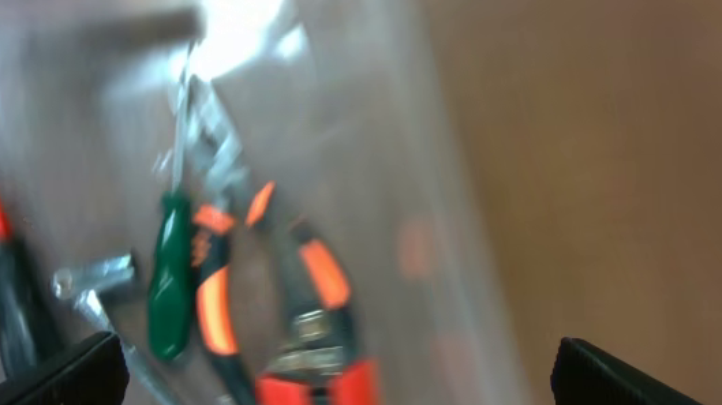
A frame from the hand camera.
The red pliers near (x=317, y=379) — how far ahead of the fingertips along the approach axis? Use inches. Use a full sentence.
Ignoring sideways offset, the red pliers near (x=317, y=379) is ahead of the fingertips along the tool axis by 2.3 in.
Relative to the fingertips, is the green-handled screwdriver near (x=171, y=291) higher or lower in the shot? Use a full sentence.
In the shot, the green-handled screwdriver near (x=171, y=291) appears higher than the fingertips.
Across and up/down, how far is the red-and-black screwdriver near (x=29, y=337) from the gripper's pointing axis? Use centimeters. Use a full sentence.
The gripper should go 12.1 cm to the left and 5.1 cm down.
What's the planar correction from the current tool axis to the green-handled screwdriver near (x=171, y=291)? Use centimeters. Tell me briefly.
Move 6.6 cm to the left and 3.6 cm down.
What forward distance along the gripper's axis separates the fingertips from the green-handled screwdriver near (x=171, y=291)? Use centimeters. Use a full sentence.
The approach-axis offset between the TCP and the green-handled screwdriver near (x=171, y=291) is 7.0 cm.
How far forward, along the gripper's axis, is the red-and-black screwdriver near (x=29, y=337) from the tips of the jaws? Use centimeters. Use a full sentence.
The forward distance from the fingertips along the tool axis to the red-and-black screwdriver near (x=29, y=337) is 6.0 cm.
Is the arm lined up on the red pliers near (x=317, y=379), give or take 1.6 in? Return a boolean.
false
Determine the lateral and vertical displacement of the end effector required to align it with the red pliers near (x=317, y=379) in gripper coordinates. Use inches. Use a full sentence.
Move the gripper 0.3 in to the left and 2.8 in down.
